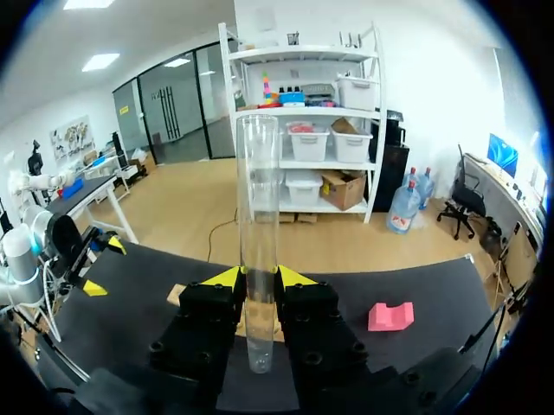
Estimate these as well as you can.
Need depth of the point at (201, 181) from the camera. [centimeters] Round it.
268 centimeters

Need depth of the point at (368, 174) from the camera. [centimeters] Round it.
147 centimeters

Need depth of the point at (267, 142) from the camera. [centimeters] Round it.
9 centimeters

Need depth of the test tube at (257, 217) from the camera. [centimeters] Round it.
9 centimeters

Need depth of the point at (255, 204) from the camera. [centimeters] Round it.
9 centimeters

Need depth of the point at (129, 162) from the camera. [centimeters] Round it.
306 centimeters

